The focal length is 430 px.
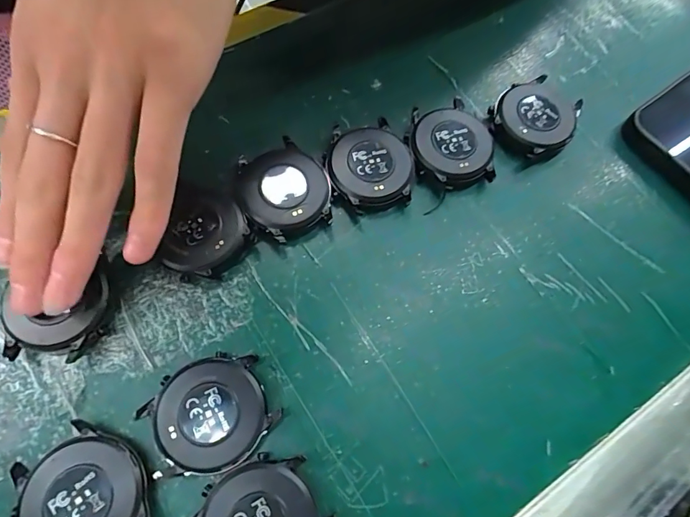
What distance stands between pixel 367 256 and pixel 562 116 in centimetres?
13.7

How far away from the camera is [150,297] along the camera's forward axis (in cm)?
19.9

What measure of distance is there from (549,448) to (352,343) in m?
0.10

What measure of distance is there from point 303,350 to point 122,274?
0.306 feet

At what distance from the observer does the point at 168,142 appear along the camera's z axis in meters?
0.17

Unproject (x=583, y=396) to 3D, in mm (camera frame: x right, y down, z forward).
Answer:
(109, 63, 194)

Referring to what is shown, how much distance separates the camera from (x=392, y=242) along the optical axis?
217 mm

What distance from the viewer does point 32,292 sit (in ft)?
0.57

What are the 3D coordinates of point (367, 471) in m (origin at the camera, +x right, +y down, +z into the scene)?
(0.009, 0.090, 0.177)

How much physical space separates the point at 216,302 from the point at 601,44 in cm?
28.6

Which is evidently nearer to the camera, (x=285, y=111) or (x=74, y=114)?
(x=74, y=114)

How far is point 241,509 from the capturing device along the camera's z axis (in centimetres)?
16.1

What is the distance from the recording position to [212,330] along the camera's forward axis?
19.4 centimetres

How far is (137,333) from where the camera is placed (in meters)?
0.19

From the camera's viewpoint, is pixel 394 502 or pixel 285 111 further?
pixel 285 111

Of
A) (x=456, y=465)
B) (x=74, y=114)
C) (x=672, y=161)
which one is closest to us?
(x=74, y=114)

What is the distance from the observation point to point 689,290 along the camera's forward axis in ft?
0.70

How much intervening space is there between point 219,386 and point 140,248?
0.07m

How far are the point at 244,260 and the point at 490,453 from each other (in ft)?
0.47

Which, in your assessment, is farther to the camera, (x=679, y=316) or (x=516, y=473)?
(x=679, y=316)

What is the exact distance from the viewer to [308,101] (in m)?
0.24

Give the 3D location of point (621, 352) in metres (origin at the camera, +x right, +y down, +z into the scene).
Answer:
(0.130, 0.044, 0.200)

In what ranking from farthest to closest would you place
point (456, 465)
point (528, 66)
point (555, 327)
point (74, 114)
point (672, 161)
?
point (528, 66) → point (672, 161) → point (555, 327) → point (456, 465) → point (74, 114)
